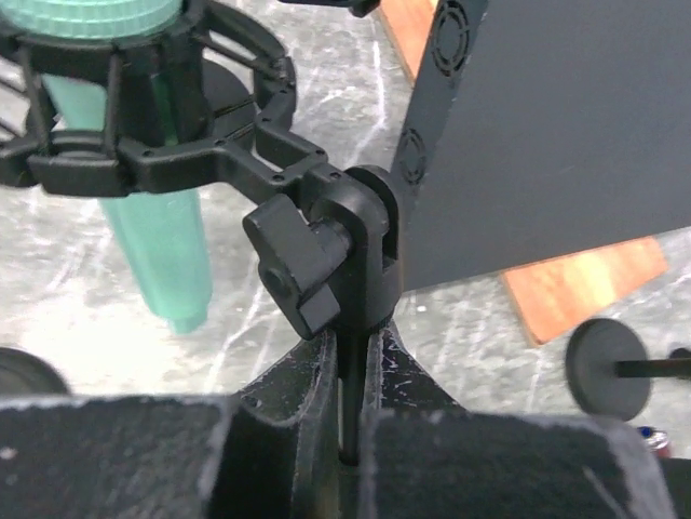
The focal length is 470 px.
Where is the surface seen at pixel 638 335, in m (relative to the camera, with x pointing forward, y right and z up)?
(0.486, 0.323, -0.084)

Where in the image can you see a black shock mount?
(108, 107)

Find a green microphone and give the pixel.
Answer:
[157,249]

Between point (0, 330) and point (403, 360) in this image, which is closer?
point (403, 360)

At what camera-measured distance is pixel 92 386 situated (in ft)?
1.142

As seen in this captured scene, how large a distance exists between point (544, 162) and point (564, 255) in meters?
0.173

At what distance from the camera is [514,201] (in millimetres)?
351

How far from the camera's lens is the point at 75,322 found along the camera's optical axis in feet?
1.163

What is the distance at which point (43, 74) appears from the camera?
161 millimetres

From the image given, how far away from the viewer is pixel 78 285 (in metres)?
0.361

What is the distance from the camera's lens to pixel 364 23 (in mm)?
492

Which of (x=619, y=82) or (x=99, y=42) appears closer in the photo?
(x=99, y=42)

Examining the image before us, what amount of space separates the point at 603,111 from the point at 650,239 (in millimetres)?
301

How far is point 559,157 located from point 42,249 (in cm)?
38.6

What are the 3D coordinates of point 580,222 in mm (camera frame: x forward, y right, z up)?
(417, 219, 35)

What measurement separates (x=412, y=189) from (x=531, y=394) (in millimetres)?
266

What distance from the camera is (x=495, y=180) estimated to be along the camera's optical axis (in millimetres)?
321

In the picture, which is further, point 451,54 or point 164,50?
point 451,54

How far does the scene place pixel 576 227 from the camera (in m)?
0.423
